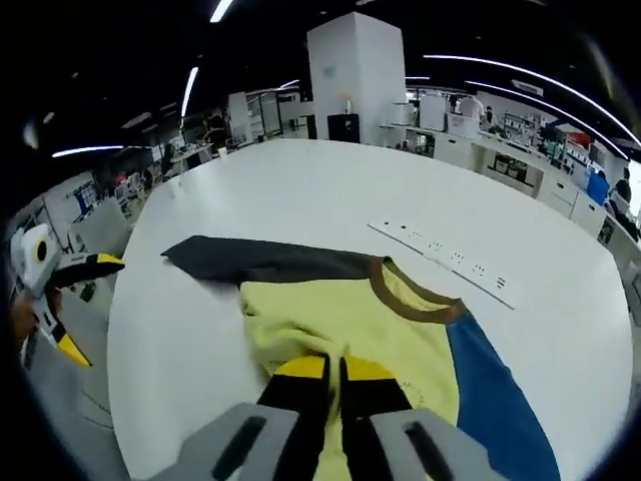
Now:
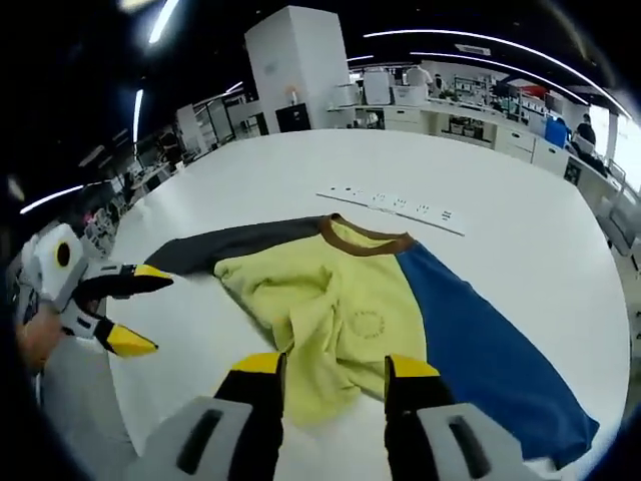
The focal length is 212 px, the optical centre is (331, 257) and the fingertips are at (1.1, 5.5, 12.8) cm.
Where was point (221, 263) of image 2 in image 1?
[249, 284]
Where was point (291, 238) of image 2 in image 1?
[336, 276]
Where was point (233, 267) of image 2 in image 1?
[261, 294]
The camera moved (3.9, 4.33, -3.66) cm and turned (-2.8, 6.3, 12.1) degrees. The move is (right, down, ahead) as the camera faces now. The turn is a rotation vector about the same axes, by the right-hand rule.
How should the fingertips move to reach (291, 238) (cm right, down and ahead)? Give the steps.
Same point in image 1: (336, 276)
Lens distortion: small
Without the rotation = (336, 276) rotated by (2.8, -6.3, -12.1) degrees = (316, 267)
Parallax in y = 267 - 238 = 29 px
Pixels from centre = 267 - 257 = 10 px
Depth = (focal length * move down - pixels from centre * move ahead) / parallax = (212 * 4.33 - 10 * (-3.66)) / 29 = (917.96 - (-36.6)) / 29 = 954.56 / 29 = 32.9 cm
Right of the camera = (x - centre x) * depth / focal length = (291 - 331) * 32.9 / 212 = -6.2 cm
Down from the camera = (y - centre y) * depth / focal length = (238 - 257) * 32.9 / 212 = -2.9 cm
From the fingertips = (right, down, depth) - fingertips = (-6.2, -2.9, 32.9) - (1.1, 5.5, 12.8) = (-7.3, -8.4, 20.1) cm
Is that point where the fingertips would close? no
